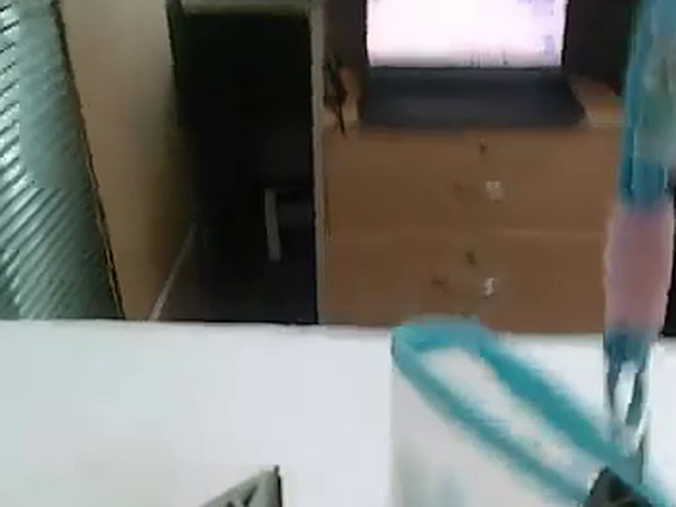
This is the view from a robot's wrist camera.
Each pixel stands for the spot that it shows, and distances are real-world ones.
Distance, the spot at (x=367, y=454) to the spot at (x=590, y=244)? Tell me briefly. Just about 3.9ft.
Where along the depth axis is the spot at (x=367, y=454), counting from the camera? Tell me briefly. 1.7ft.
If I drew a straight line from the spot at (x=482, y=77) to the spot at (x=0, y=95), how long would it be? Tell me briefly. Best guess: 3.1ft.
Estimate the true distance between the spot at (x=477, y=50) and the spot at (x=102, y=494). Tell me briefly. Somewhere around 4.4ft.
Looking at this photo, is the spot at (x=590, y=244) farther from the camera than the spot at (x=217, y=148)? no
